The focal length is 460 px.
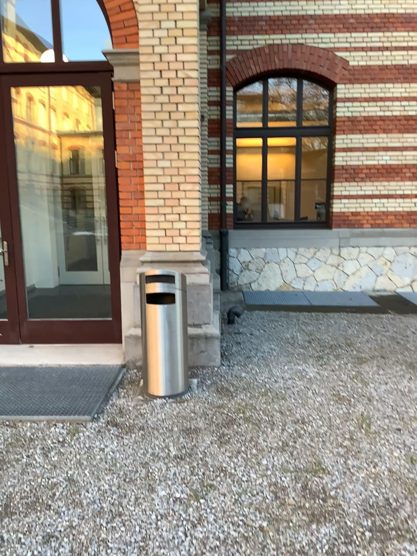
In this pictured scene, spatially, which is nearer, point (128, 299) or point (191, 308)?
point (191, 308)

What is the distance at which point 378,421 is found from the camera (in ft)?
10.9

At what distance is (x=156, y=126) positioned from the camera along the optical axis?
420cm

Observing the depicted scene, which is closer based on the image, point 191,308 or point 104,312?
point 191,308

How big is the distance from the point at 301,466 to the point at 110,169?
3.25m

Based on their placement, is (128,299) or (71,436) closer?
(71,436)

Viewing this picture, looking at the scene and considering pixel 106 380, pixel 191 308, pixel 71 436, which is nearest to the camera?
pixel 71 436

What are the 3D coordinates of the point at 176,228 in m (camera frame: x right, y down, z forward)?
(-0.30, -0.41, 4.33)

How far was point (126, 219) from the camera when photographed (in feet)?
15.3

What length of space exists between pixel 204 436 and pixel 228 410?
0.43 meters

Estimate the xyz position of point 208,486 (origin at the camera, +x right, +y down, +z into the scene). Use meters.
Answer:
(0.00, 1.18, 2.53)

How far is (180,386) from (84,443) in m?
0.99

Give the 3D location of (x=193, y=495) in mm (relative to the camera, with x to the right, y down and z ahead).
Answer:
(-76, 1191, 2451)

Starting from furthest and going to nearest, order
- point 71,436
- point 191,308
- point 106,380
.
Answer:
point 191,308 > point 106,380 > point 71,436

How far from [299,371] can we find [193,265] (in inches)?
55.5

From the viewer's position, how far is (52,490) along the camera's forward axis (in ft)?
8.28

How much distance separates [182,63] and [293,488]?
352 cm

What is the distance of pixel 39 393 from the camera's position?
368 cm

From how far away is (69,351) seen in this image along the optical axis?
4766 mm

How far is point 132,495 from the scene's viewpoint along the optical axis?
245cm

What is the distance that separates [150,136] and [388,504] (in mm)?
3388

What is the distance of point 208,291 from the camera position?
14.2 feet

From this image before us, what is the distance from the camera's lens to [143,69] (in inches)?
163
